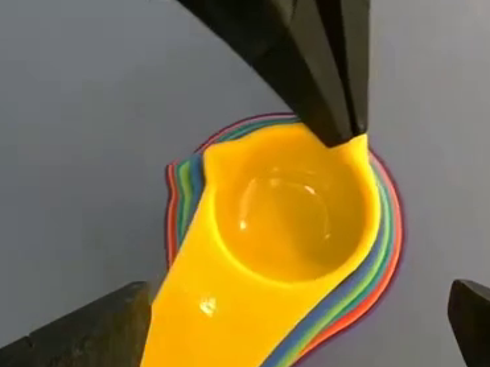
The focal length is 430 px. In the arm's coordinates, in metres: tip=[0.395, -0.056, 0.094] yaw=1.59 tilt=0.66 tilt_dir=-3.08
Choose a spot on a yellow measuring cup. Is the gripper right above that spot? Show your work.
Yellow measuring cup: at (281, 233)
Spot straight below the gripper: (309, 316)
Error right in the image ≈ -0.008 m
Error up in the image ≈ 0.027 m
Image right, in the arm's axes = (cos(yaw), sin(yaw)) = (cos(1.59), sin(1.59)) = (-0.019, 1.000)
Image up, in the arm's axes = (-sin(yaw), cos(yaw)) = (-1.000, -0.019)
Move = error right × image right + error up × image up = -0.008 × (-0.019, 1.000) + 0.027 × (-1.000, -0.019) = (-0.027, -0.009) m
Target = tip + move = (0.395, -0.056) + (-0.027, -0.009) = (0.368, -0.065) m
Distance to move = √((-0.027)² + (-0.009)²) = 0.028 m
Lined up (within 0.02 m)? 0.028 ≥ 0.02, so no
